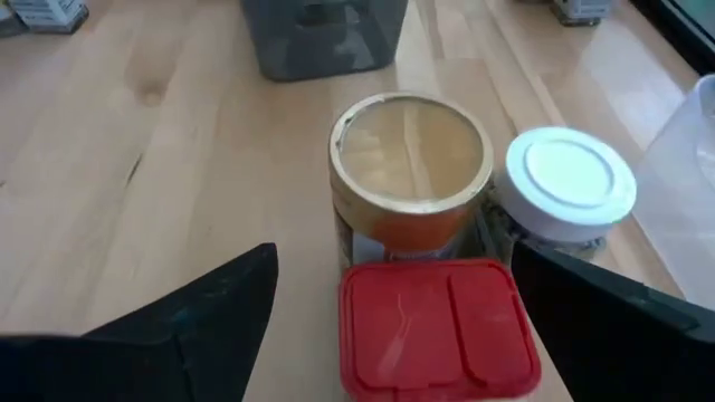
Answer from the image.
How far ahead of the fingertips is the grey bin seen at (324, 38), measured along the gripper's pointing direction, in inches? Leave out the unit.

8.6

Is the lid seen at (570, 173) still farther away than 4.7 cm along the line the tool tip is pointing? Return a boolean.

false

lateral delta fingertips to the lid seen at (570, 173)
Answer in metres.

0.064 to the right

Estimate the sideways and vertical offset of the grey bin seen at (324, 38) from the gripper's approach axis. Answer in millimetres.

38 to the left, 75 up

